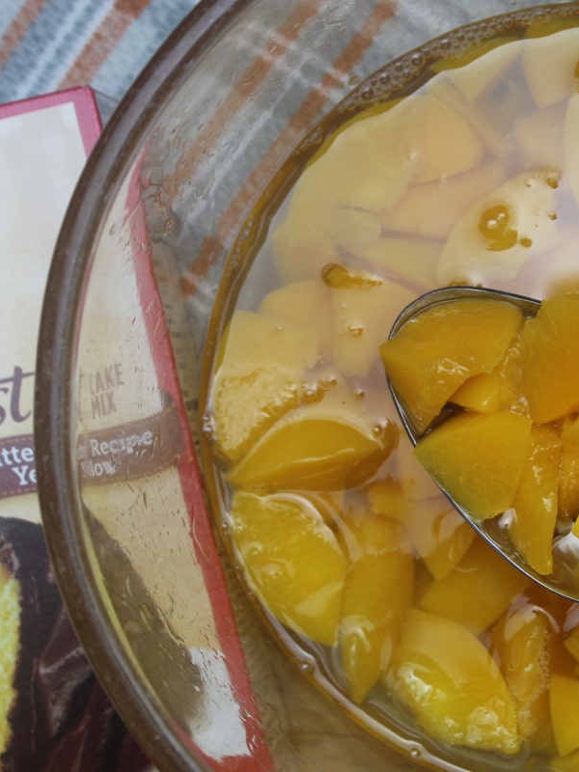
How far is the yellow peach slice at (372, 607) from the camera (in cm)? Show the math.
Edge pixels: (386, 518), (359, 704)
Real size ≈ 3.5 cm
Apparent size = √((386 − 359)² + (704 − 518)²) = 188 px
Focal length ≈ 1610 px
Distance from the camera = focal length × real size / apparent size = 1610 × 3.5 / 188 = 30.0 cm
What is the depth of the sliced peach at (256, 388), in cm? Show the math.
Edge pixels: (276, 318), (233, 463)
Real size ≈ 2.9 cm
Apparent size = √((276 − 233)² + (463 − 318)²) = 151 px
Distance from the camera = focal length × real size / apparent size = 1610 × 2.9 / 151 = 30.9 cm
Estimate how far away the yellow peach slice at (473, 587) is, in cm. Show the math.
Edge pixels: (485, 542), (424, 611)
Real size ≈ 1.7 cm
Apparent size = √((485 − 424)² + (611 − 542)²) = 92 px
Distance from the camera = focal length × real size / apparent size = 1610 × 1.7 / 92 = 29.8 cm
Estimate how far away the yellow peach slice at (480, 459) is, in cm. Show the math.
Edge pixels: (414, 450), (531, 449)
Real size ≈ 2.0 cm
Apparent size = √((531 − 414)² + (450 − 449)²) = 117 px
Distance from the camera = focal length × real size / apparent size = 1610 × 2.0 / 117 = 27.5 cm
